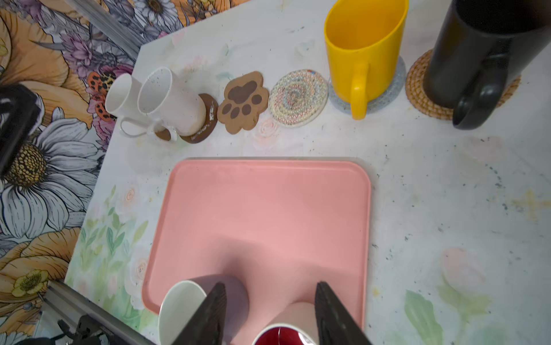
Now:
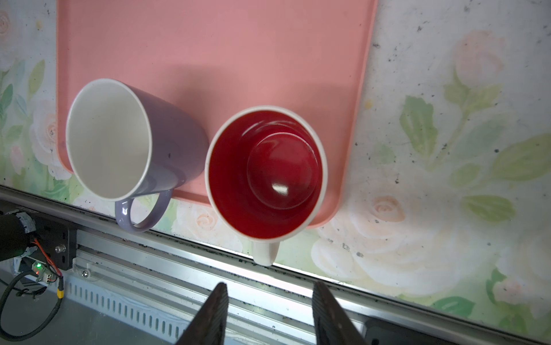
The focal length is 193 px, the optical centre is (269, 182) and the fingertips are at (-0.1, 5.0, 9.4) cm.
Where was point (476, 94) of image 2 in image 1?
[468, 300]
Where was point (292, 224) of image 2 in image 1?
out of view
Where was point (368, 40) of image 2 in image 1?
[366, 240]
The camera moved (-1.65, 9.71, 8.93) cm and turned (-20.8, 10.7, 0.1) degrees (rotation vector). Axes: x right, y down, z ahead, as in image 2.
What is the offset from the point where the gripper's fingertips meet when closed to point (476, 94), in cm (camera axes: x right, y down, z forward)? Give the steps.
Same point in image 1: (468, 300)
Lens distortion: small, but non-square pixels can throw off triangulation
Depth by eye ≈ 16.3 cm
Right of the camera ≈ 17.5 cm
Down from the camera ≈ -7.0 cm
From the fingertips = (right, down, depth) - fingertips = (17.5, -7.0, 16.3) - (-0.1, 5.0, 9.4) = (17.6, -12.0, 6.9) cm
Would the fingertips close on that exact spot? no
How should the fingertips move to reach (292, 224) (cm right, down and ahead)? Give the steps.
Same point in image 1: out of view, so can't triangulate
Depth by eye ≈ 14.0 cm
Right of the camera = (x - centre x) · depth / focal length = (292 - 269) · 14.0 / 193 = 1.7 cm
Down from the camera = (y - centre y) · depth / focal length = (224 - 182) · 14.0 / 193 = 3.0 cm
From the fingertips = (right, down, depth) - fingertips = (1.7, 3.0, 14.0) - (-0.1, 5.0, 9.4) = (1.8, -2.0, 4.6) cm
Would the fingertips close on that exact spot? no
